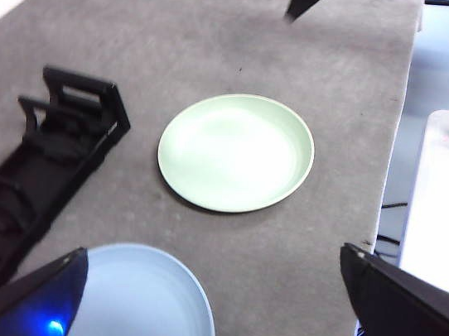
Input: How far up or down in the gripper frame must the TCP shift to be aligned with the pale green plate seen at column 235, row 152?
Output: down by 68 mm
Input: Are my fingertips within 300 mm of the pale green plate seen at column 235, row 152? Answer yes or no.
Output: no
